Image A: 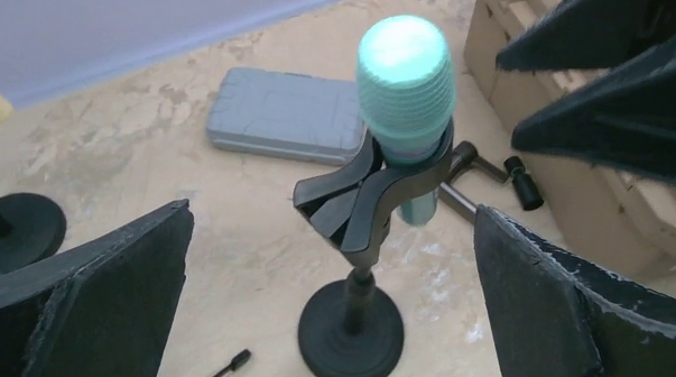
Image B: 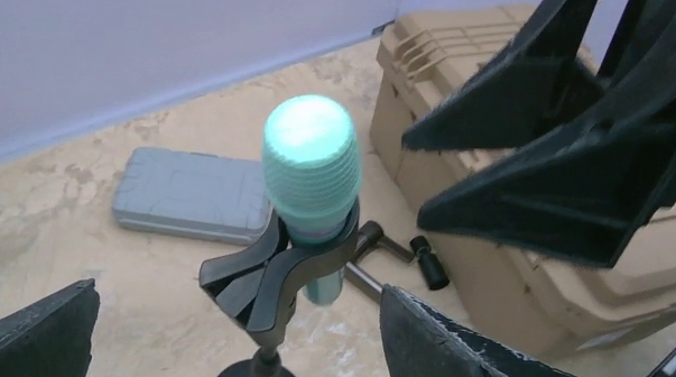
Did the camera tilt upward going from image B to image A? No
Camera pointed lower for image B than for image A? No
